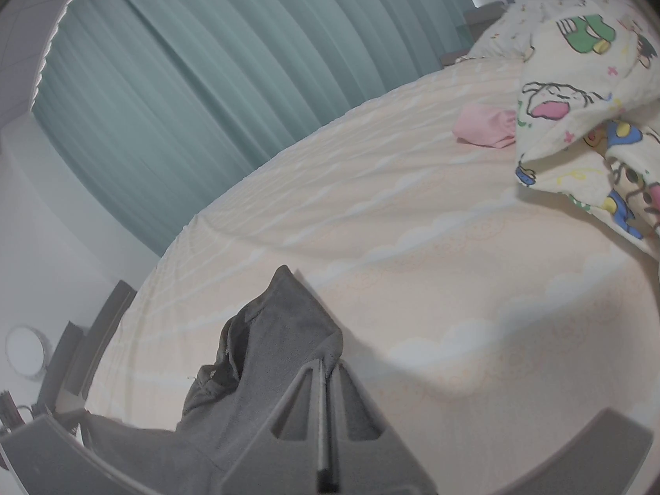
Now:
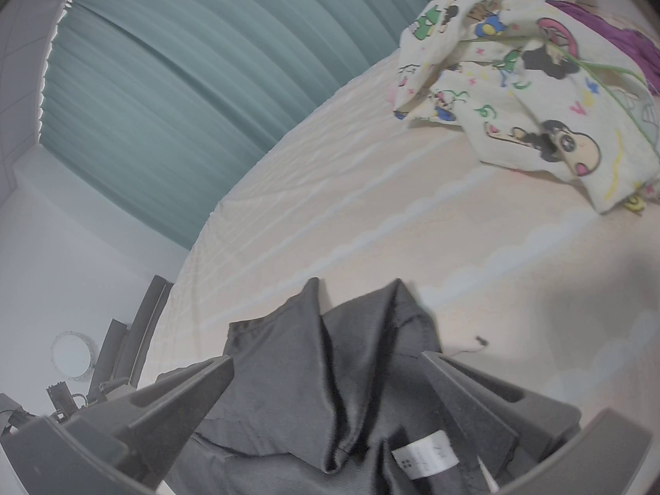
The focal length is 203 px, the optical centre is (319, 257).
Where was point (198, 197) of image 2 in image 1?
[176, 204]
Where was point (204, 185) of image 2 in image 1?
[184, 192]
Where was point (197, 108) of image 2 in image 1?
[189, 106]
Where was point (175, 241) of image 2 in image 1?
[145, 243]
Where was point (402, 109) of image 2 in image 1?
[531, 164]
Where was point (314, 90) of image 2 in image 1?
[321, 107]
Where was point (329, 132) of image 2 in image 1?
[340, 161]
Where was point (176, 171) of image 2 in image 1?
[157, 171]
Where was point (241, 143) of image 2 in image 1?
[230, 153]
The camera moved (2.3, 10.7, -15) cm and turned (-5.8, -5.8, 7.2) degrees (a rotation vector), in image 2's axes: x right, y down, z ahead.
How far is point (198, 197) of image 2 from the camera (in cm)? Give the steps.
Same point in image 1: (176, 204)
Lens distortion: too large to triangulate
Depth ≈ 172.4 cm
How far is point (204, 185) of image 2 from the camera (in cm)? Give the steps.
Same point in image 1: (184, 192)
Lens distortion: too large to triangulate
Depth ≈ 162.4 cm
